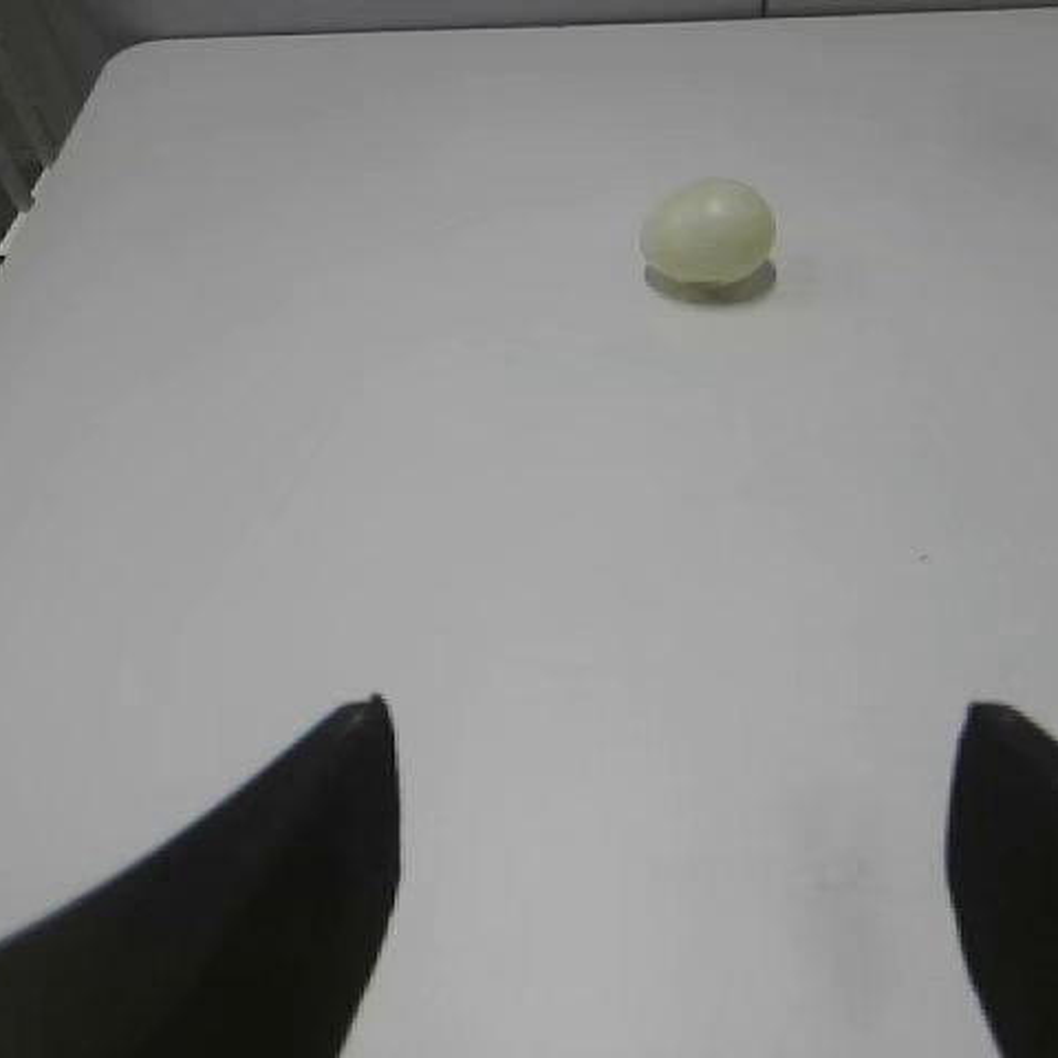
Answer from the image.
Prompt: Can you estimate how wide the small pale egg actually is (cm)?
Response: 5.7 cm

